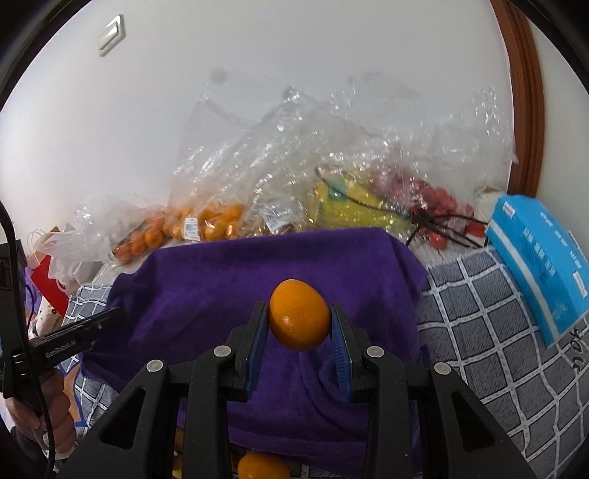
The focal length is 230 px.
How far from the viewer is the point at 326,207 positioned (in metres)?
0.278

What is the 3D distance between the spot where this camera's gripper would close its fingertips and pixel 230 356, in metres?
0.062

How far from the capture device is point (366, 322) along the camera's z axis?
18.1 centimetres

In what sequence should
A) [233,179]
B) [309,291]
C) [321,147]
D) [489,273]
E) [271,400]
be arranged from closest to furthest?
[309,291] → [271,400] → [489,273] → [321,147] → [233,179]

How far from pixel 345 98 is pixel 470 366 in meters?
0.253

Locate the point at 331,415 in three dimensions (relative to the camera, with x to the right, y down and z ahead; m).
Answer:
(0.022, 0.113, 0.125)

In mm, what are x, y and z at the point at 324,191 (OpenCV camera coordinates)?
(32, -75, 281)

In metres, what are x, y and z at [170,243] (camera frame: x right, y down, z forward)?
(-0.250, -0.014, 0.391)

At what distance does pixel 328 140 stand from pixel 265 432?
29.7 centimetres

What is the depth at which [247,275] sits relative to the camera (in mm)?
263

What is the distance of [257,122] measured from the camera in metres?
0.309

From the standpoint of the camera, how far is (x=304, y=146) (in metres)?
0.273

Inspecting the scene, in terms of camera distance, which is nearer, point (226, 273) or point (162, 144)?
point (226, 273)

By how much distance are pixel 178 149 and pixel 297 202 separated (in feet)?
0.896

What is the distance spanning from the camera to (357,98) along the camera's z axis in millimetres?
166

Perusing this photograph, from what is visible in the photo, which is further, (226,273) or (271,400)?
(226,273)

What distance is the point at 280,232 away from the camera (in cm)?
28.9

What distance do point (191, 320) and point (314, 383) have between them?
0.152 metres

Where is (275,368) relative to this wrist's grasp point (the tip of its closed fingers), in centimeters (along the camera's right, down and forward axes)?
(-2.1, 5.9, 3.7)

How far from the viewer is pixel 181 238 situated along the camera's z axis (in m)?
0.375

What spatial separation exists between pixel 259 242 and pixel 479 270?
246mm

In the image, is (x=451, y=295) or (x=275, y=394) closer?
(x=275, y=394)

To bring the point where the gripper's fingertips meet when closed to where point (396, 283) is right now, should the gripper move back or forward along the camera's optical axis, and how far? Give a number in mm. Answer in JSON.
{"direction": "forward", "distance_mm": 39}

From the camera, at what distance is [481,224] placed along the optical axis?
0.732ft

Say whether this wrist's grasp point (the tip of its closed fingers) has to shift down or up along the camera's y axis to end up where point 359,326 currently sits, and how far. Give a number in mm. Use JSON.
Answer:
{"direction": "down", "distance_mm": 28}

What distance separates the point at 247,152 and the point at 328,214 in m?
0.159

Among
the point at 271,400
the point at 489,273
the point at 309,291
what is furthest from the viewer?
the point at 489,273
